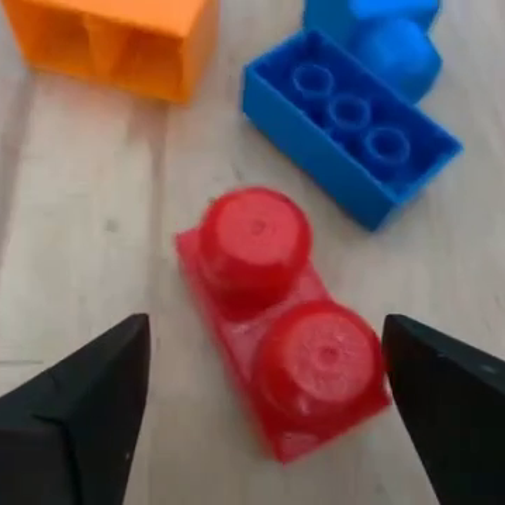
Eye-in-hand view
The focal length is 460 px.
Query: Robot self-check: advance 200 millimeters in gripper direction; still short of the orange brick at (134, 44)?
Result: no
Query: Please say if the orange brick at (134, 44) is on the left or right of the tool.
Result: left
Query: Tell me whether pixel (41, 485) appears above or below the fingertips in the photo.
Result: below
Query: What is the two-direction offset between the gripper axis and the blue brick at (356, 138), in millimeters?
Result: 28 millimeters to the right, then 40 millimeters up
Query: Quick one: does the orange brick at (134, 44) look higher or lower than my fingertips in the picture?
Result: higher
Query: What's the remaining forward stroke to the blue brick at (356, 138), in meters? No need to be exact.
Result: 0.04 meters
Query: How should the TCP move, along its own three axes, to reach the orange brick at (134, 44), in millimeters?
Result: 43 millimeters to the left, then 69 millimeters up, then 79 millimeters forward
